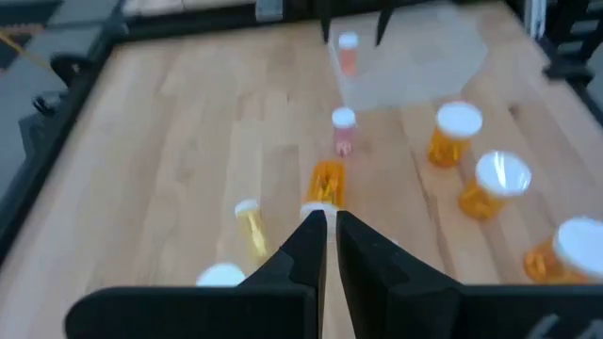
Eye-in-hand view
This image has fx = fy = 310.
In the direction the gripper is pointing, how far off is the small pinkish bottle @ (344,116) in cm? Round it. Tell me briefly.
Around 24 cm forward.

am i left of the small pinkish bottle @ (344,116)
yes

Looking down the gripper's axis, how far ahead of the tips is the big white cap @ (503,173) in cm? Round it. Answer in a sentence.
It's 16 cm.

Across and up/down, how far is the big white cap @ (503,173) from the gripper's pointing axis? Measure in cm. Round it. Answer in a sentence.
Go 17 cm right and 4 cm down.

